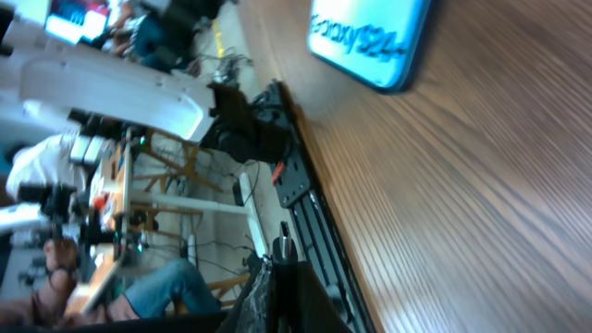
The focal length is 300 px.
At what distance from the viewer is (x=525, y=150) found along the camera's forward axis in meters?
0.26

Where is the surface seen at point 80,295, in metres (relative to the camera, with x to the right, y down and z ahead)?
(-1.113, 0.684, 1.555)

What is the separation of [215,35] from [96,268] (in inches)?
102.18

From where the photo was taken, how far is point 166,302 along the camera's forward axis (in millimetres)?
1120

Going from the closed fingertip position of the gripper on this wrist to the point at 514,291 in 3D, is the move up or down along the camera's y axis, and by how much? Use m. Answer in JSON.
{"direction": "down", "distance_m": 0.071}

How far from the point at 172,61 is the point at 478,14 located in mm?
3516

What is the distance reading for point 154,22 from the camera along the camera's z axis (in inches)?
124.06

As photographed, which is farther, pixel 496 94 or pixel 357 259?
pixel 357 259

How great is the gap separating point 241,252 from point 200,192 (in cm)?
81.1

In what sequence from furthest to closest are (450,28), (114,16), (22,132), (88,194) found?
1. (114,16)
2. (22,132)
3. (88,194)
4. (450,28)

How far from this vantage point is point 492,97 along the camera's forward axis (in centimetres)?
29.2

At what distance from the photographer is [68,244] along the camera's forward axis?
0.97 metres

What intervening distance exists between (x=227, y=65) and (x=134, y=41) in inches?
42.14

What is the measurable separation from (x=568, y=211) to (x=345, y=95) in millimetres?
288

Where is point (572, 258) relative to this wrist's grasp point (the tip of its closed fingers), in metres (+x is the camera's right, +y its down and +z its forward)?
(0.212, 0.036, 0.131)

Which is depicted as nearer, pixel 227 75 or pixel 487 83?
pixel 487 83

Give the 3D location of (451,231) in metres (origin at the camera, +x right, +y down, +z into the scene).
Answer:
(0.157, 0.066, 0.295)

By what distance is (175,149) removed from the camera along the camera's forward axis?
8.585 feet

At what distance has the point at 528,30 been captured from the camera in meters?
0.28

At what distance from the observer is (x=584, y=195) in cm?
22.8

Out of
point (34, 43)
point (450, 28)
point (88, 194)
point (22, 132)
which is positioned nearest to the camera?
point (34, 43)

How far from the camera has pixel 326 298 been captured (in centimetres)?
6.8

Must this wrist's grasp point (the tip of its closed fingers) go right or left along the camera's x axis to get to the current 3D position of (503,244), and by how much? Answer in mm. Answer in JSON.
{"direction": "right", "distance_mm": 185}

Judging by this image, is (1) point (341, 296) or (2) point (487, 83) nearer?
(2) point (487, 83)

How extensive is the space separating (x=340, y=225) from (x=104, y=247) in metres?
1.30

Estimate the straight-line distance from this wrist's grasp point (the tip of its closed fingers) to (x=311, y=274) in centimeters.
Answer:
1.6

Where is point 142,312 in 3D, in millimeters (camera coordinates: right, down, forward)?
(-556, 544, 1099)
